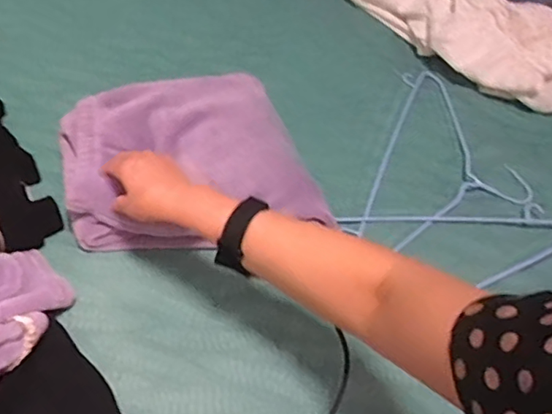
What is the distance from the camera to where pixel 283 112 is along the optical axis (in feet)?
2.695

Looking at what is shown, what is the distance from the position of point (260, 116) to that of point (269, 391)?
35.5cm

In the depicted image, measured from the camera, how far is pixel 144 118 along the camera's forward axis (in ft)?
2.316

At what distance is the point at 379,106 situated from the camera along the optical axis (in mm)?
896

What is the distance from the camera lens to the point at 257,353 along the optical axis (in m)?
0.620

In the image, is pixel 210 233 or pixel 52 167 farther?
pixel 52 167

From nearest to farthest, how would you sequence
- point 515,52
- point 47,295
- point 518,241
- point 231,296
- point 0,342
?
1. point 0,342
2. point 47,295
3. point 231,296
4. point 518,241
5. point 515,52

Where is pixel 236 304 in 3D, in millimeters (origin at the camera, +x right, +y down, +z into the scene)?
(-50, 116, 651)

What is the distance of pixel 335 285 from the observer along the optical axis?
453 millimetres

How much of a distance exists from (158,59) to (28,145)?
28.2cm

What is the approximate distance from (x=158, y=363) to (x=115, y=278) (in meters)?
0.119

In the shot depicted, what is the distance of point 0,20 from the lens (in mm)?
892

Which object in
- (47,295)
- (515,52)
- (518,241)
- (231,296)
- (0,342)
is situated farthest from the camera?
(515,52)

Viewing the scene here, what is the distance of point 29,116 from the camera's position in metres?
0.764

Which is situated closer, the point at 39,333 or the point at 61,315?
the point at 39,333

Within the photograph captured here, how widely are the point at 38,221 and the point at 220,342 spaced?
0.917ft

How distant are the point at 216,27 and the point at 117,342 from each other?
0.615 metres

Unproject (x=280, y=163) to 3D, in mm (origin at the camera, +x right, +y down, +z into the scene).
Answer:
(3, -56, 692)

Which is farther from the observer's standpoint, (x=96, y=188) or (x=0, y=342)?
(x=96, y=188)

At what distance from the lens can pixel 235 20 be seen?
988 millimetres

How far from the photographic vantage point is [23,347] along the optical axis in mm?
511

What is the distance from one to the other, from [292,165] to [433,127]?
0.968ft

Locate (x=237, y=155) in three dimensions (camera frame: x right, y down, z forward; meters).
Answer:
(-0.053, -0.069, 0.702)
